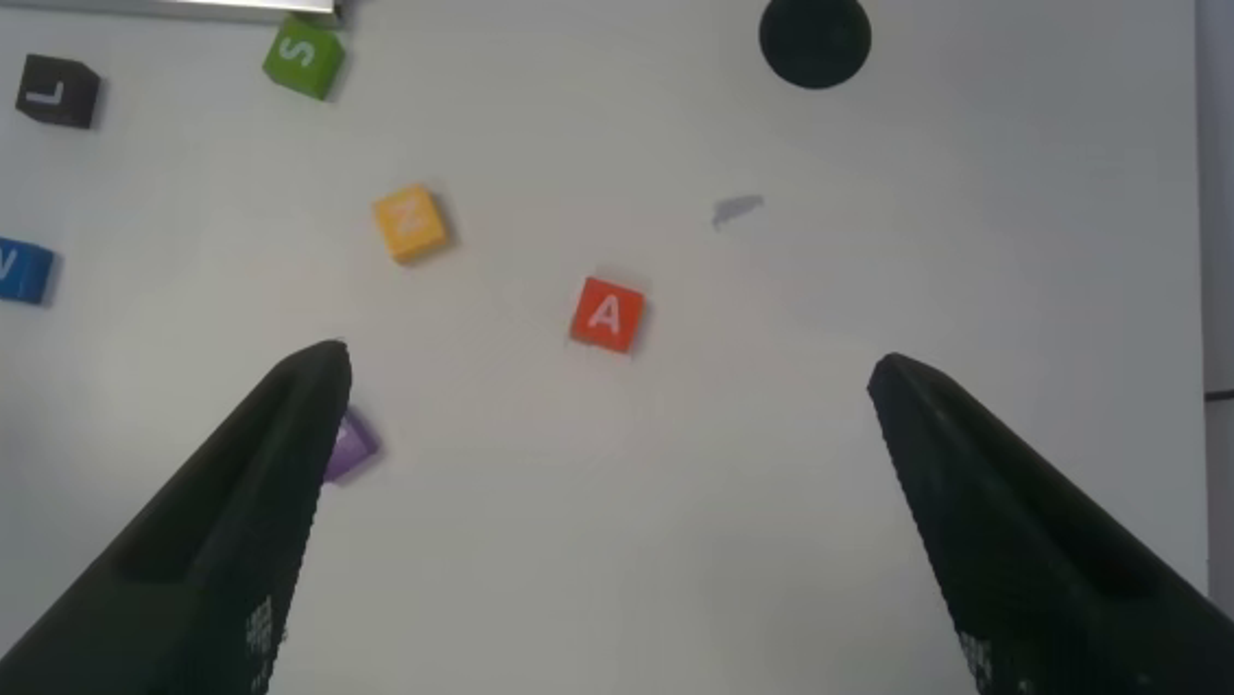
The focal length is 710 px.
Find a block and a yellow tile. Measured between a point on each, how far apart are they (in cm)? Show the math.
Block: at (57, 99), depth ≈ 35.3 cm
Yellow tile: at (407, 210), depth ≈ 34.9 cm
Offset in the image plane ≈ 18.7 cm
Depth offset = 35.3 − 34.9 = 0.4 cm
Distance = √(offset in the image plane² + depth offset²) = √(18.7² + 0.4²) = 18.7 cm
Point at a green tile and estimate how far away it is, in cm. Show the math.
Pixel: (304, 55)
Edges: (274, 42), (336, 73)
Apparent span = √((336 − 274)² + (73 − 42)²) = 69 px
Physical span ≈ 3.3 cm
Depth = focal length × physical span ÷ apparent span = 710 × 3.3 ÷ 69 = 34.0 cm
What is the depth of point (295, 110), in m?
0.369
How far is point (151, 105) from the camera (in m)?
0.369
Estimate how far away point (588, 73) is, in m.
0.370
